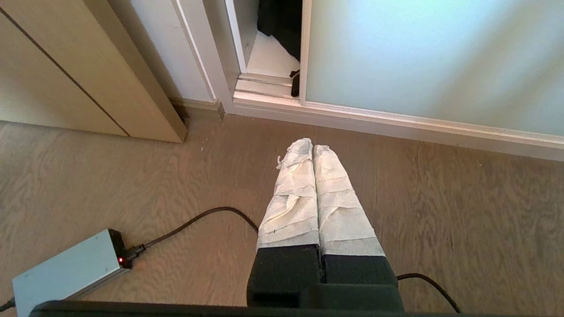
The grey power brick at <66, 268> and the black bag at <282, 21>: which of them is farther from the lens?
The black bag.
